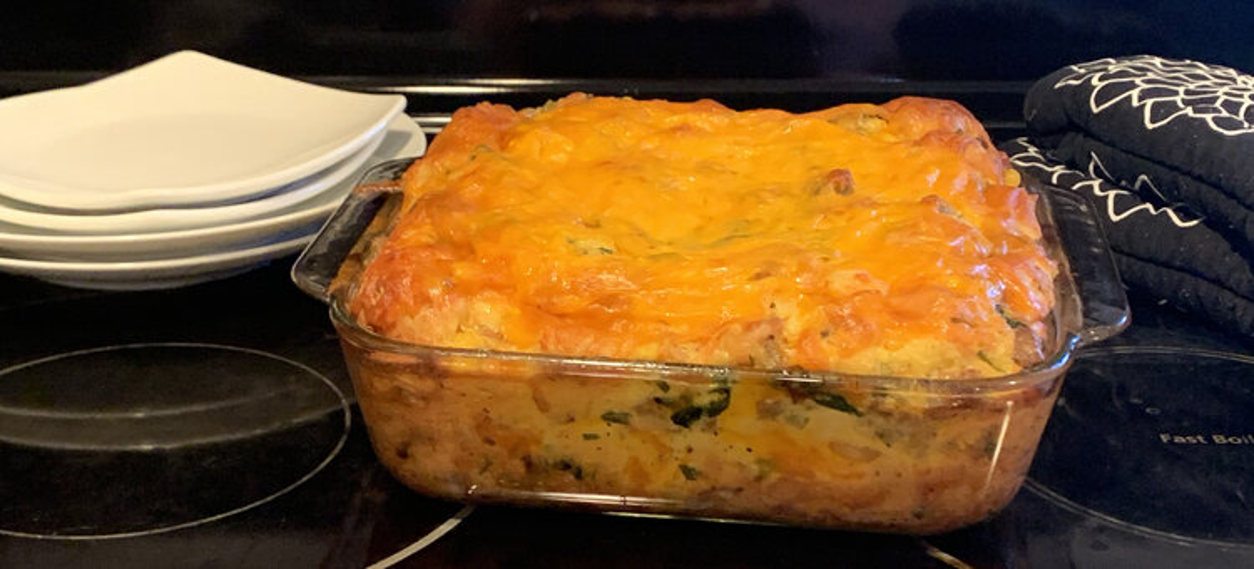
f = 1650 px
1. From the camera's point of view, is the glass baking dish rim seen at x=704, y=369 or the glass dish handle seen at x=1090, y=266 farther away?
the glass dish handle
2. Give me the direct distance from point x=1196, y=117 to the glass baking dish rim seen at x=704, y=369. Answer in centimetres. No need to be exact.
25 cm
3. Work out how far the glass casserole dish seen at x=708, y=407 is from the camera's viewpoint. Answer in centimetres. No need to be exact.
48 cm
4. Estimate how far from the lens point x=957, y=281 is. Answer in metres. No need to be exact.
0.49 m
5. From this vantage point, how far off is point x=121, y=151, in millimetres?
680 mm
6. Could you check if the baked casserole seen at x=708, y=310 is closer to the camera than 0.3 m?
nope
